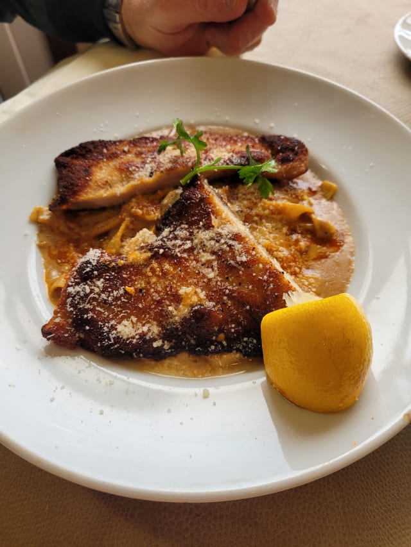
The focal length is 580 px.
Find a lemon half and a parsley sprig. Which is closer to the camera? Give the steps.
Lemon half: pixel (318, 352), depth ≈ 27.0 cm
Parsley sprig: pixel (200, 146), depth ≈ 36.3 cm
Depths: 27.0 < 36.3
Closer: lemon half
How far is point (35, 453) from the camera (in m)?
0.266
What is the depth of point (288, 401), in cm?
28.9
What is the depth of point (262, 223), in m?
0.373
